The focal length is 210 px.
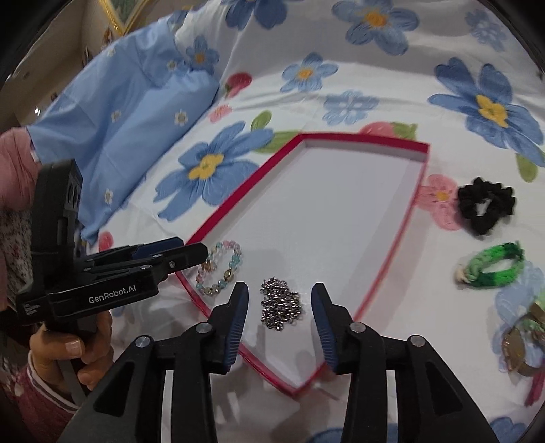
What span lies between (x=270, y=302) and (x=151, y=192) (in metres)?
0.426

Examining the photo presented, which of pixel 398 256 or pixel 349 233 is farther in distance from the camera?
pixel 349 233

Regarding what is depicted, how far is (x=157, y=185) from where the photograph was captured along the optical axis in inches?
17.43

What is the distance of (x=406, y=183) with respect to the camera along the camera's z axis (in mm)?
203

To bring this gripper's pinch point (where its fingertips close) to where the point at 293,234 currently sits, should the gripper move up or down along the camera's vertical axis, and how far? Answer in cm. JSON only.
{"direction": "up", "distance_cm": 3.5}

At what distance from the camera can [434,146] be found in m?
0.208

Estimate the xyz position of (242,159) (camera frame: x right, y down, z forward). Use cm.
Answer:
(-6.2, -13.3, 35.5)

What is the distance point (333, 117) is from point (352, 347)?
1.295 feet

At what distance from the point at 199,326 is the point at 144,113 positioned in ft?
2.325

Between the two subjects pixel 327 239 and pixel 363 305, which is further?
pixel 327 239

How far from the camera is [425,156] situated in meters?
0.200

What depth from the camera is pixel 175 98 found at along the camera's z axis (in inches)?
19.46

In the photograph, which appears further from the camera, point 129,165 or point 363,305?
point 129,165

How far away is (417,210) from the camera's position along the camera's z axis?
0.588ft

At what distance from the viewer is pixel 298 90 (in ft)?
1.298

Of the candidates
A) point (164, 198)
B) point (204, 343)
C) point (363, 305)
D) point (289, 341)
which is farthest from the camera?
point (164, 198)

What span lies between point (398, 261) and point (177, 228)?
0.302m

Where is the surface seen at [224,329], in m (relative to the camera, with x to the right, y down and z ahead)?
(-0.022, 0.040, 0.080)

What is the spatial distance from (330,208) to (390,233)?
0.248ft

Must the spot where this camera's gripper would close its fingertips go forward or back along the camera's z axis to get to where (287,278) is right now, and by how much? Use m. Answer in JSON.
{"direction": "forward", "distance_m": 0.065}

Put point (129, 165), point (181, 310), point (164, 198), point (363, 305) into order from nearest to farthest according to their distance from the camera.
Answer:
1. point (363, 305)
2. point (181, 310)
3. point (164, 198)
4. point (129, 165)

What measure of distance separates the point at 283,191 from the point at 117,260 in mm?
218

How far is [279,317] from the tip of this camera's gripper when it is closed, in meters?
0.053

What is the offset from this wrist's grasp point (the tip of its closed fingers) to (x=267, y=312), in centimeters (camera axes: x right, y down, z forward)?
(-1.0, 3.3, 4.8)

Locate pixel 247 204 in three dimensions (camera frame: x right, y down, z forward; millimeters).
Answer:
(-41, -40, 287)

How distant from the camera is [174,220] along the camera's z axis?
1.065 ft

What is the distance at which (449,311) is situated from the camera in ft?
0.379
